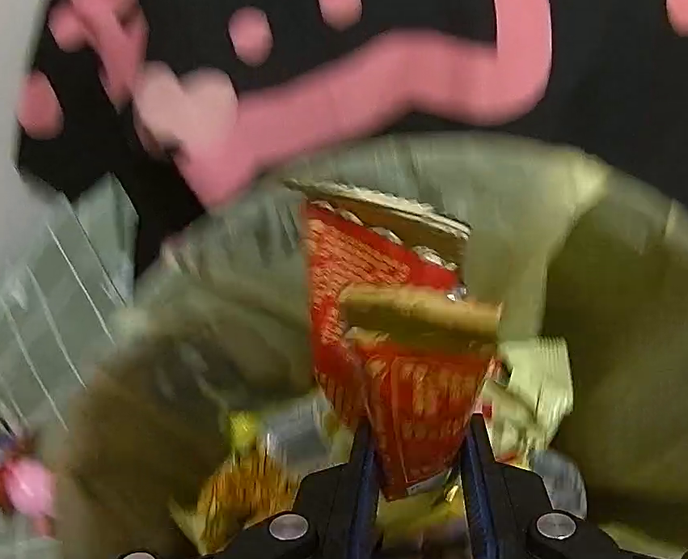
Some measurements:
Based on this photo, what's the distance between the spot at pixel x=100, y=45 and the spot at pixel x=297, y=357? (in centimetres) Round it. Format: JSON
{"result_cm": 23}
Tell me how far into the scene the spot at pixel x=215, y=154 sits, measured from the camera. (in centimetres) Round it. Format: JSON
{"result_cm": 24}
Please tell me the depth of the spot at pixel x=100, y=45 as seen from the camera. (in centimetres) Round it. Format: JSON
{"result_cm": 26}
Note to self: check how much farther the spot at pixel x=510, y=65 is from the camera than the spot at pixel x=569, y=194. (in centimetres) Round it. Format: JSON
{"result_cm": 8}
Am I right that the spot at pixel x=667, y=93 is closer to the camera than the spot at pixel x=297, y=357, or not? Format: JSON
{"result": false}
Estimate the distance between the camera and the spot at pixel x=120, y=10. (in centimetres) Round it. Format: JSON
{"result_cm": 24}
Distance between the spot at pixel x=569, y=194 and the spot at pixel x=120, y=10 please
(in centimetres) Round it. Format: JSON
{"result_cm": 26}
Measure the spot at pixel x=667, y=93 to the spot at pixel x=510, y=65, straight line. (in centimetres) Round it. Format: JSON
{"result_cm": 12}
